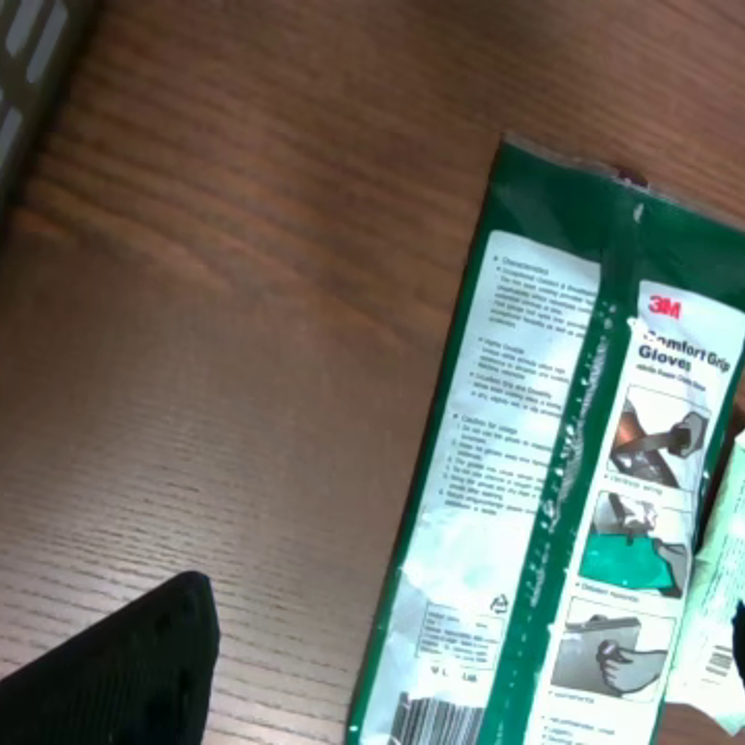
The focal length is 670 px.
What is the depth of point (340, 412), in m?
0.279
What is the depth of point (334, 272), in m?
0.277
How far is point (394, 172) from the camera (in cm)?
28.3
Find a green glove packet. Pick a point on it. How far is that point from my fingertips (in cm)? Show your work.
Where the fingertips would meet: at (466, 611), depth ~ 9.5 cm
Green glove packet: at (561, 456), depth ~ 28.8 cm
Forward = object depth - fingertip depth = 28.8 - 9.5 = 19.3 cm
Right of the fingertips ~ 3.9 cm
Down from the fingertips ~ 0.2 cm
Distance = sqrt(forward**2 + right**2 + down**2) = sqrt(19.3**2 + 3.9**2 + 0.2**2) = 19.7 cm
